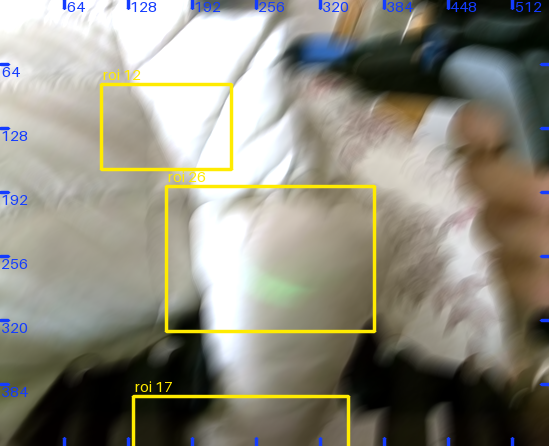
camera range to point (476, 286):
0.229 metres
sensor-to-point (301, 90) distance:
0.485 metres
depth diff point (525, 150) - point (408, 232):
-0.196 metres
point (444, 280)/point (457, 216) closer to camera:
Point (444, 280)
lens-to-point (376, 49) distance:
0.122 metres
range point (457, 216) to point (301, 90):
0.335 metres
